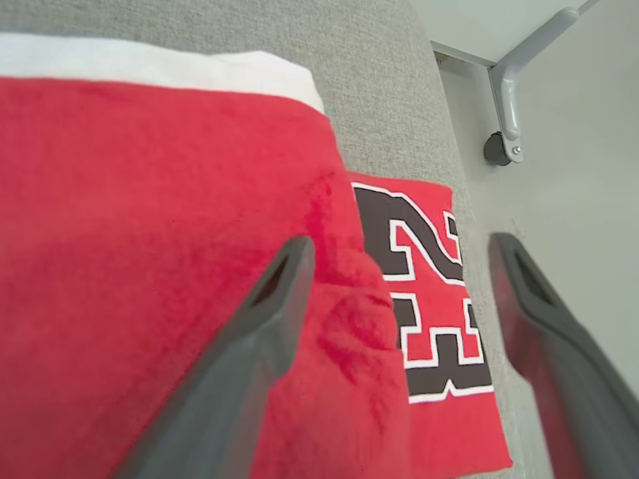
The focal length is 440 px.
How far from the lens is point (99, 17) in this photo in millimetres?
179

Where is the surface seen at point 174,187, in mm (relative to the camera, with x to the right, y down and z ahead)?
(-44, -16, 143)

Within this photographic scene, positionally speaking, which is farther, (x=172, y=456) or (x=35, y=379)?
(x=35, y=379)

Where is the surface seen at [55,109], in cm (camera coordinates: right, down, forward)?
(-7.4, -3.7, 13.1)

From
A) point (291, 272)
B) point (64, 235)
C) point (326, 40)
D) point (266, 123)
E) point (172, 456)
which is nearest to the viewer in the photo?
point (172, 456)

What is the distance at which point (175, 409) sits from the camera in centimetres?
7.0

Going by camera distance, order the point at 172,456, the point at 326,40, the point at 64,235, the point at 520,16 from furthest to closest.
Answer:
the point at 520,16 > the point at 326,40 > the point at 64,235 > the point at 172,456

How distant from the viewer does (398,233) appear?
0.19 meters

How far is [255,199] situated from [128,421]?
0.07 meters

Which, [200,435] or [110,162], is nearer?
[200,435]

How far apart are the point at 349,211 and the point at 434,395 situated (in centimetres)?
8.2

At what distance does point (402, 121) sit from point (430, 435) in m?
0.16

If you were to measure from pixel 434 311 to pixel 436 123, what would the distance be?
0.12 metres

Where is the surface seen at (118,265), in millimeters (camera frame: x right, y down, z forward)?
(-55, 7, 130)

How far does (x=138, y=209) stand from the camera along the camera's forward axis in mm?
136

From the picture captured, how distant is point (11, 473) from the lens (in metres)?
0.11

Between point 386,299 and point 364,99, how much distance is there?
0.12 metres

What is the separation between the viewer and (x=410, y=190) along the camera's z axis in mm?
207

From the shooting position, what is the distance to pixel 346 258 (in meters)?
0.17

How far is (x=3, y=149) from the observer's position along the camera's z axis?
123 millimetres

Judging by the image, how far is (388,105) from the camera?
0.24m

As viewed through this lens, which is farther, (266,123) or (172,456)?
(266,123)

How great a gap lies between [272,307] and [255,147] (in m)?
0.09
